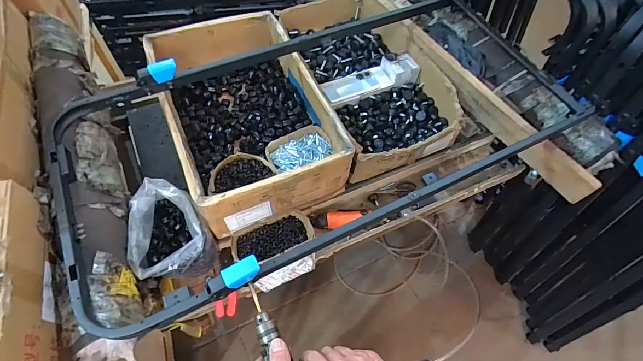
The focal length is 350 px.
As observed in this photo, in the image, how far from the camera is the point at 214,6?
1589 millimetres

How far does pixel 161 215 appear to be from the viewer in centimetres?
75.3

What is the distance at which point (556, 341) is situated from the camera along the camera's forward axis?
4.437 feet

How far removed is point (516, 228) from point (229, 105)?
3.771ft

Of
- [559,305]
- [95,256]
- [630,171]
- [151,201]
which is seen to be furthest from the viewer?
[559,305]

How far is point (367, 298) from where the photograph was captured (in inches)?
54.32

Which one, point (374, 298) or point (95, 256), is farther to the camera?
point (374, 298)

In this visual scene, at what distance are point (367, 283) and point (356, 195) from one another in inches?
27.42

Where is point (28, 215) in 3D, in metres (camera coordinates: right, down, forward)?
(-0.490, 0.059, 0.589)

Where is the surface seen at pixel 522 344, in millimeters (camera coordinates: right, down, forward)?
(822, 674, 1404)

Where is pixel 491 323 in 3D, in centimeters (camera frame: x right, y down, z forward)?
(72.4, 61.1, 146.6)

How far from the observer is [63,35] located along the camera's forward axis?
0.886 meters

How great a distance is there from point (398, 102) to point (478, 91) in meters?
0.212

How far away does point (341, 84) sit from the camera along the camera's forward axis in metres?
0.973

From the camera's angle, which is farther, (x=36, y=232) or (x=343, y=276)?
(x=343, y=276)

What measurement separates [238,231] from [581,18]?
92.4 cm

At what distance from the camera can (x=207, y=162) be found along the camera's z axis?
2.863 ft

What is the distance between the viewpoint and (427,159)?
0.969 metres

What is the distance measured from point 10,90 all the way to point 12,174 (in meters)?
0.182

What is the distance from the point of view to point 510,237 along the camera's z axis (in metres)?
1.367

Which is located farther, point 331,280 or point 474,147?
point 331,280

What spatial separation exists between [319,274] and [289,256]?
98.5cm

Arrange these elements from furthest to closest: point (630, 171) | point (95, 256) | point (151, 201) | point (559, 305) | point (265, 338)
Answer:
point (559, 305) → point (630, 171) → point (151, 201) → point (95, 256) → point (265, 338)
